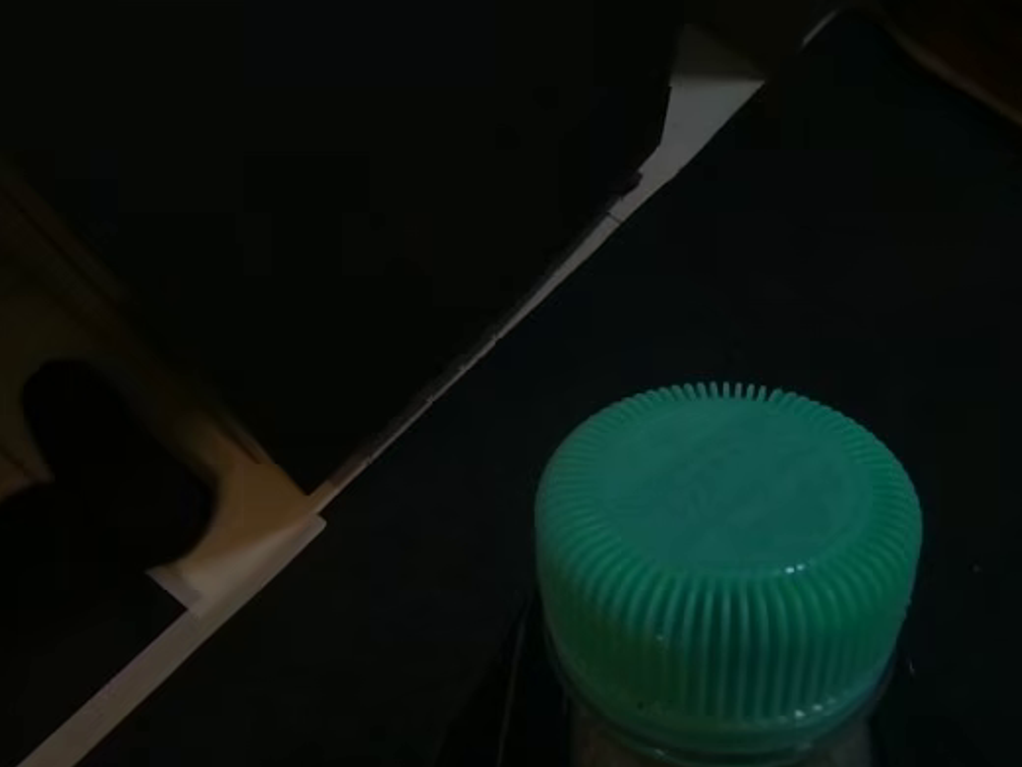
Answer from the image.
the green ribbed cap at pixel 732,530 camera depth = 6.5 centimetres
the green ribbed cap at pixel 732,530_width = 3.1 centimetres
